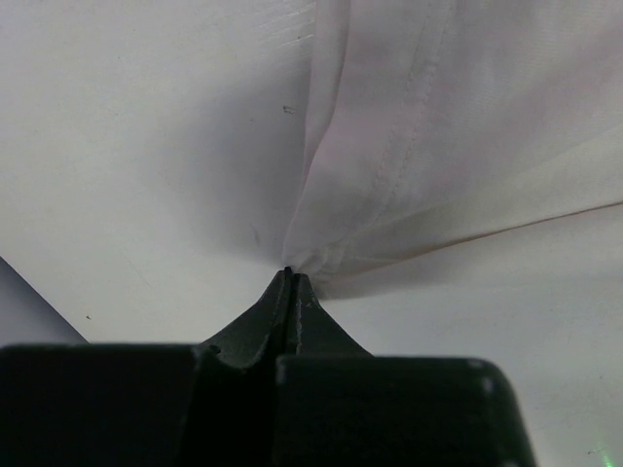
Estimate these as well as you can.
**Question:** Give a pixel on a pale cloth, and its distance along the optical axis in mm.
**Answer:** (438, 146), 116 mm

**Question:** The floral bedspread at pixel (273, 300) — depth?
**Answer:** The camera can't see the floral bedspread from here.

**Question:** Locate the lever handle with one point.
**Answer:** I don't see any lever handle in this image.

